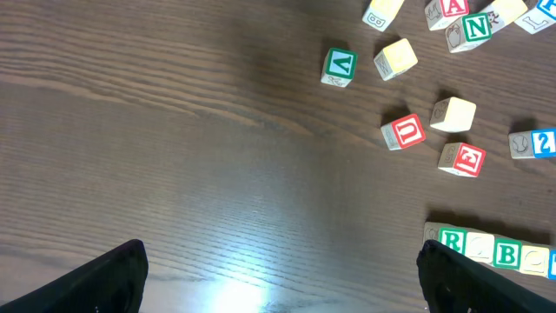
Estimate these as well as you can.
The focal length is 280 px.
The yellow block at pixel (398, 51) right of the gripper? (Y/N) Y.
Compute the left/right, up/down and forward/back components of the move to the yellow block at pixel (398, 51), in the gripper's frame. Right: 5.0 inches, up: 1.6 inches, forward: 9.8 inches.
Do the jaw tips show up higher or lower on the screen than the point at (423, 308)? Higher.
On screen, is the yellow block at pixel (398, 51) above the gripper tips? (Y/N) Y.
